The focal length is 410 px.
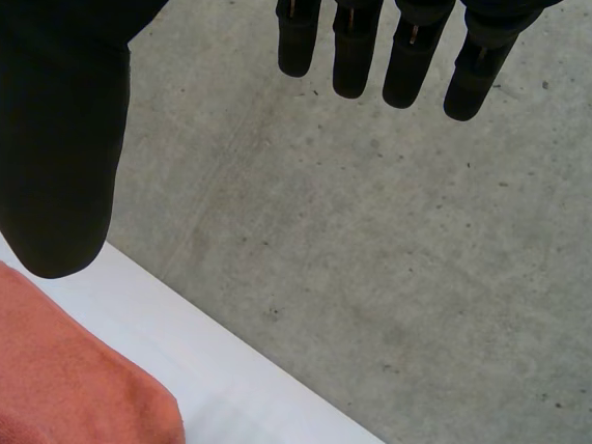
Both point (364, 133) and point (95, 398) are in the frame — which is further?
point (364, 133)

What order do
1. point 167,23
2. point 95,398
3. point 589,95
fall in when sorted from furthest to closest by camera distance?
point 167,23 > point 589,95 > point 95,398

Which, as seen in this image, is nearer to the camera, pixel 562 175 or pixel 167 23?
pixel 562 175

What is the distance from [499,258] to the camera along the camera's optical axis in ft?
2.046

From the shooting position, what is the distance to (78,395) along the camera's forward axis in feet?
1.283

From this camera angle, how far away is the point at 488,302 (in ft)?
2.065

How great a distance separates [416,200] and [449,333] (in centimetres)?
21.4

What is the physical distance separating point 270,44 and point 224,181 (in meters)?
0.243

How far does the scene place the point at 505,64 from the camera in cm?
61.1

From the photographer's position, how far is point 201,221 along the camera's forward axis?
723 millimetres

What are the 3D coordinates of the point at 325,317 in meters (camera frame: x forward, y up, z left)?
(0.684, -0.160, -0.048)

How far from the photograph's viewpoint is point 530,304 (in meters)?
0.617

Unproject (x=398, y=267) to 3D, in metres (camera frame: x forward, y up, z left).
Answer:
(0.655, -0.072, -0.163)

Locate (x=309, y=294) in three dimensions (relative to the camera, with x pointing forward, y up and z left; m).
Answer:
(0.687, -0.121, -0.022)

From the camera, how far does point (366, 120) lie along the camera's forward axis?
25.85 inches

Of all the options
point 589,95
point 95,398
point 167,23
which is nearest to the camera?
point 95,398

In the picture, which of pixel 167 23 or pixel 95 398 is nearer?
pixel 95 398

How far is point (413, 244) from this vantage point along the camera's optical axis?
649mm

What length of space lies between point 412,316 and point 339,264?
141 millimetres

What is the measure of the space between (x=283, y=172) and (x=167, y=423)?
1.385 feet

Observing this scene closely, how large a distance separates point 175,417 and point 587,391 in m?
0.587

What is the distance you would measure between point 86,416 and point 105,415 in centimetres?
1.7

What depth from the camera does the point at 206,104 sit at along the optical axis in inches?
28.02
